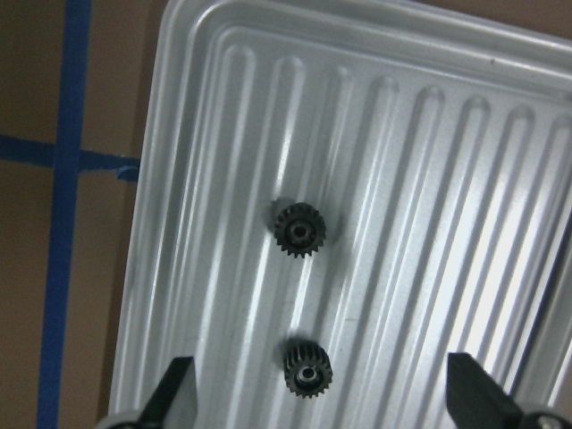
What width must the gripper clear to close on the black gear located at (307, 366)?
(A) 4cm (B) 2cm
(B)
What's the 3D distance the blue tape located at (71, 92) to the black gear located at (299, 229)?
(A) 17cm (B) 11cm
(B)
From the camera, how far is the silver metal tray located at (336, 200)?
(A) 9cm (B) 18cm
(B)
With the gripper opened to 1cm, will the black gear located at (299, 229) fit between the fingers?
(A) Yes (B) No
(B)
